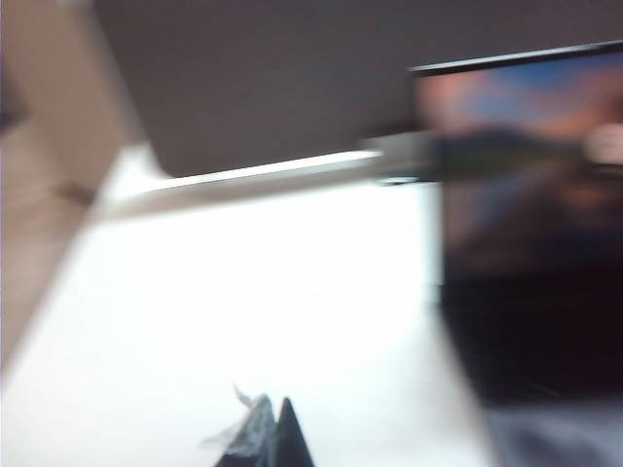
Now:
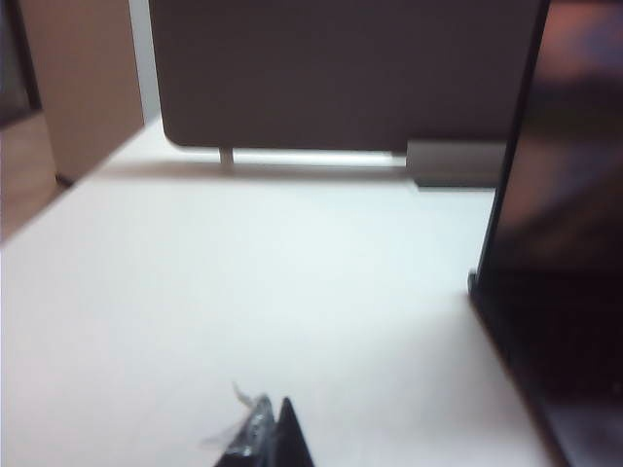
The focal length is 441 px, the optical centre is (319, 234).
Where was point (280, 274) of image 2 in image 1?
[273, 306]
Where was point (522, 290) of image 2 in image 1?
[472, 298]
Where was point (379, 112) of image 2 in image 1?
[349, 120]
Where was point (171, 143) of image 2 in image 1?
[166, 175]
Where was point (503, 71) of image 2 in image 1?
hidden
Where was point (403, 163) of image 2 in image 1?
[381, 158]
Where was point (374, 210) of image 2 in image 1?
[353, 221]
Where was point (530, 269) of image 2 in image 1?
[476, 280]
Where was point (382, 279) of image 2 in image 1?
[358, 298]
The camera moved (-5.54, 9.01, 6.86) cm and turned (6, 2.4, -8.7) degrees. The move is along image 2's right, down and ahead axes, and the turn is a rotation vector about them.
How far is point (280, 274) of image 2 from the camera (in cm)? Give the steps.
In image 1: (273, 306)
Lens distortion: small
Corrected for the turn = (273, 306) rotated by (-6, -2.4, 8.7) degrees = (239, 345)
Parallax in y = 345 - 274 = 71 px
Pixels from centre = 345 - 234 = 111 px
Depth = (focal length × move down - pixels from centre × move ahead) / parallax = (441 × 9.01 - 111 × 6.86) / 71 = (3973.41 - 761.46) / 71 = 3211.95 / 71 = 45.2 cm
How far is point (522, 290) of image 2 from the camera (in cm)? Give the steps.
In image 1: (472, 298)
Lens distortion: small
Corrected for the turn = (472, 298) rotated by (-6, -2.4, 8.7) degrees = (440, 366)
Parallax in x = 440 - 522 = -82 px
Pixels from centre = 440 - 319 = 121 px
Depth = (focal length × move right - pixels from centre × move ahead) / parallax = (441 × (-5.54) - 121 × 6.86) / (-82) = (-2443.14 - 830.06) / (-82) = -3273.2 / (-82) = 39.9 cm
